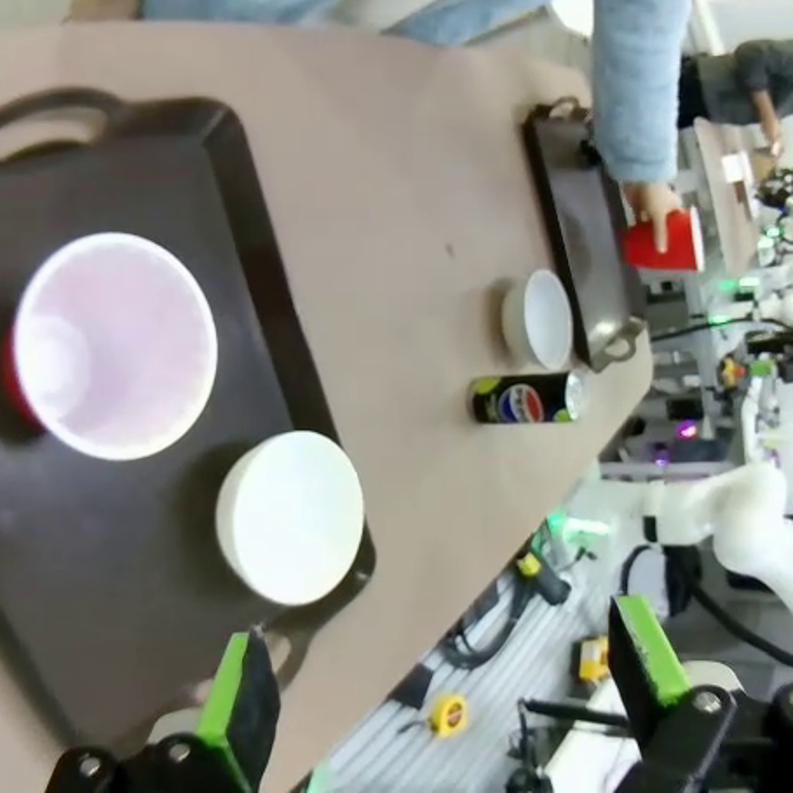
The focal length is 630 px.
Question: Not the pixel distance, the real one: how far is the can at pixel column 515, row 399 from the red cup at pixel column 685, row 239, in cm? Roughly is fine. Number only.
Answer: 43

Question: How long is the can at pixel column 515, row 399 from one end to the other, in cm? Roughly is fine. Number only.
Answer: 12

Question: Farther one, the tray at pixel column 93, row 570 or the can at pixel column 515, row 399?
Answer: can

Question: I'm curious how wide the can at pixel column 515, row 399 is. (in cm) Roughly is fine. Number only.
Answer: 5

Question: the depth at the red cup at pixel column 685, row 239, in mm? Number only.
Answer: 842

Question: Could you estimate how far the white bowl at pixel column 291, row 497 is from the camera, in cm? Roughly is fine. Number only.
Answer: 39

